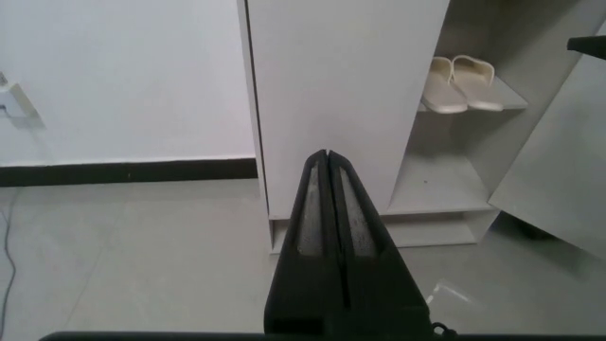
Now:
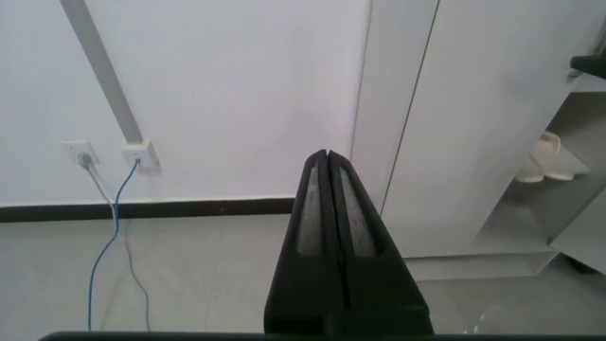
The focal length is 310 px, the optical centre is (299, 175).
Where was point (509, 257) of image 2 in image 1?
[454, 225]
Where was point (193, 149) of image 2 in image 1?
[72, 96]
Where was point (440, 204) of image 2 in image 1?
[334, 137]
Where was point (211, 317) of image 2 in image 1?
[87, 294]
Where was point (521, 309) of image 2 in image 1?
[464, 284]
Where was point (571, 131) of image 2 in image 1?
[510, 60]
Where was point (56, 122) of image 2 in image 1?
out of view
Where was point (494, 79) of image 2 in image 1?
out of view
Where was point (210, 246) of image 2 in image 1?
[106, 215]
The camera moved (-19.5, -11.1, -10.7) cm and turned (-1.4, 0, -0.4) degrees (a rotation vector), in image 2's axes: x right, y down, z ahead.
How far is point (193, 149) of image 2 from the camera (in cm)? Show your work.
Match in image 1: (72, 96)
Lens distortion: small
Without the rotation = (72, 96) rotated by (1.4, 0, 0.4) degrees = (71, 86)
Parallax in x = 71 - 193 = -122 px
Pixels from centre = 71 - 299 = -228 px
Depth = (focal length * move right - pixels from centre * move ahead) / parallax = (310 * (-19.5) - (-228) * (-10.7)) / (-122) = (-6045 - 2439.6) / (-122) = -8484.6 / (-122) = 69.5 cm
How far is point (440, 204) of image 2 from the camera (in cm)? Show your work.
Match in image 1: (334, 137)
Lens distortion: small
Without the rotation = (334, 137) rotated by (1.4, 0, 0.4) degrees = (334, 130)
Parallax in x = 334 - 440 = -106 px
Pixels from centre = 334 - 299 = 35 px
Depth = (focal length * move right - pixels from centre * move ahead) / parallax = (310 * (-19.5) - 35 * (-10.7)) / (-106) = (-6045 - (-374.5)) / (-106) = -5670.5 / (-106) = 53.5 cm
